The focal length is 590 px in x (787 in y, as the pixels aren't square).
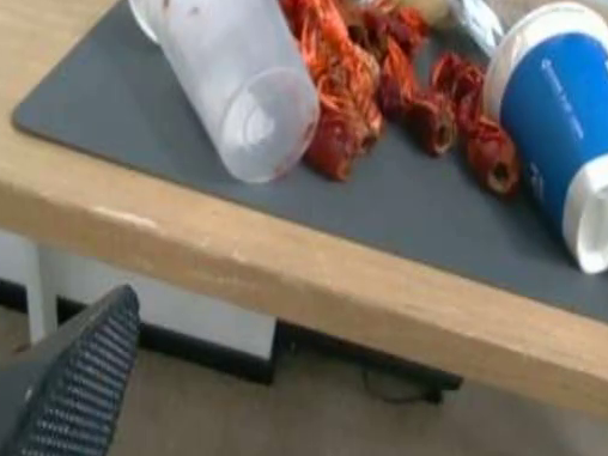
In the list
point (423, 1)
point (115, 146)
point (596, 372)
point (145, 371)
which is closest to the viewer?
point (596, 372)

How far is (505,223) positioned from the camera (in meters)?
0.337

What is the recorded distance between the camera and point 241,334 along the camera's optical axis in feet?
3.808

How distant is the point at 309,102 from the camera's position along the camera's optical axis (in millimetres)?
294

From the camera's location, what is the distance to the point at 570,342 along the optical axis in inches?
10.95

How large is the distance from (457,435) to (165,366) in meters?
0.620

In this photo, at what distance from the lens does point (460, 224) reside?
32.6 centimetres

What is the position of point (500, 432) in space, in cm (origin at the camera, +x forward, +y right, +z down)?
(125.7, 43.7, 33.9)

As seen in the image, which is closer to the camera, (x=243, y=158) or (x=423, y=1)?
(x=243, y=158)

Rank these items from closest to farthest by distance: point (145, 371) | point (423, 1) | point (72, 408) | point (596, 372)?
point (72, 408) < point (596, 372) < point (423, 1) < point (145, 371)

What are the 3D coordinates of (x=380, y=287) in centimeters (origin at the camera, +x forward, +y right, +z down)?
(27.5, 3.7, 2.2)

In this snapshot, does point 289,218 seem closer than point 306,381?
Yes

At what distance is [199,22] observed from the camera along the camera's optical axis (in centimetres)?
29.6

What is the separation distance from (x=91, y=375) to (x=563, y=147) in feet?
0.937

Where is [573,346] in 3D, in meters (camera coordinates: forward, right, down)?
(0.277, 0.133, 0.044)

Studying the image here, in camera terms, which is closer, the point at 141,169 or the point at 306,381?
the point at 141,169

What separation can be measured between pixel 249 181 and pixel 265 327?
0.866m

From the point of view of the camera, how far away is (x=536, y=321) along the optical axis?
0.933ft

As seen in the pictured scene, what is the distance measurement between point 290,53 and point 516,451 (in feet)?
3.723

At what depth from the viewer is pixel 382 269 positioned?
28.4 centimetres

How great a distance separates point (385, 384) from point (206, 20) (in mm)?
1061

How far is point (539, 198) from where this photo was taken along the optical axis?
34.3 centimetres

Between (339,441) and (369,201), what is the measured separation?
2.910 ft
